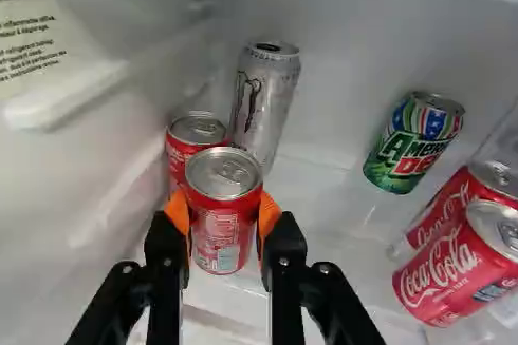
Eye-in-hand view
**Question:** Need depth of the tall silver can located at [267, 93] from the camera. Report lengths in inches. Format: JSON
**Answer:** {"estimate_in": 10.0}

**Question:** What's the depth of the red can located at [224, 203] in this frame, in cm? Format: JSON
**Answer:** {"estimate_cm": 14.0}

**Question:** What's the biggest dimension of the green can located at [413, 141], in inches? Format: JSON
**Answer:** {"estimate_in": 5.0}

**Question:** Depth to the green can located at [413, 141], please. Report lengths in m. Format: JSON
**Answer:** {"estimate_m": 0.286}

